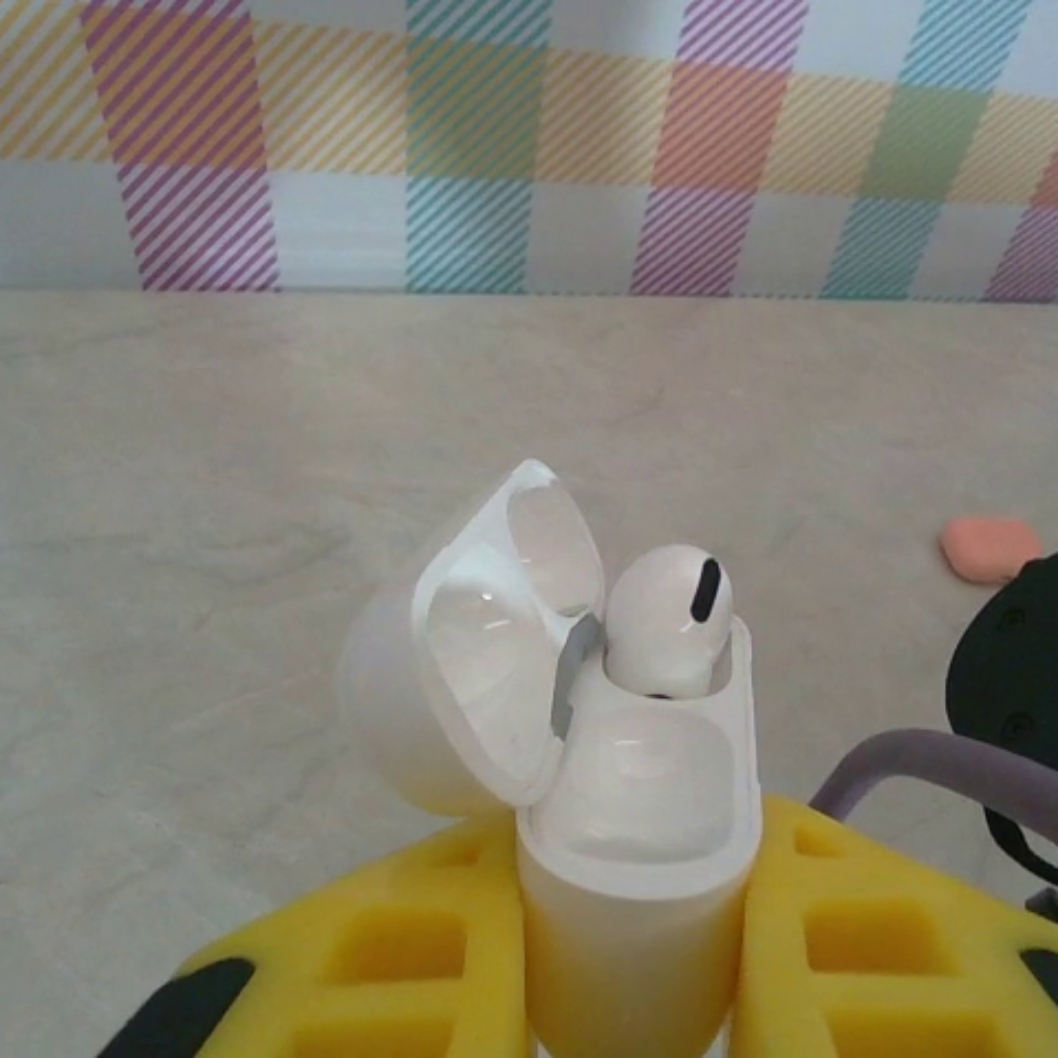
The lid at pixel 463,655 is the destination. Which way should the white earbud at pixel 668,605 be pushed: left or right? Left.
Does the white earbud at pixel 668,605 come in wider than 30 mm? No.
